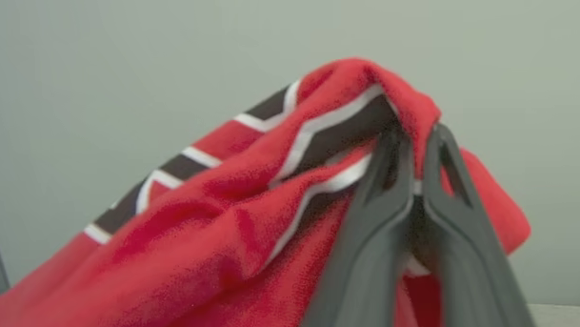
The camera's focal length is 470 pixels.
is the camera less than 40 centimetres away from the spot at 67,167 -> No.
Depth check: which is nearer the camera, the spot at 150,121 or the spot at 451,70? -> The spot at 451,70.
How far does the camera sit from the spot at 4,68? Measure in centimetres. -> 66.9 centimetres.
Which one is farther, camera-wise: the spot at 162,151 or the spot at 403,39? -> The spot at 162,151.
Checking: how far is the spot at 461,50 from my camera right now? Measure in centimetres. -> 52.1 centimetres.
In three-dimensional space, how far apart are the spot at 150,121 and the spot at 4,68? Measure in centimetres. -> 19.4 centimetres.
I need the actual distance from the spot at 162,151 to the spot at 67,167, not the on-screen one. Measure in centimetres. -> 14.2 centimetres.
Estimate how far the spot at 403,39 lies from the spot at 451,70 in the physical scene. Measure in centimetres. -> 7.0 centimetres.
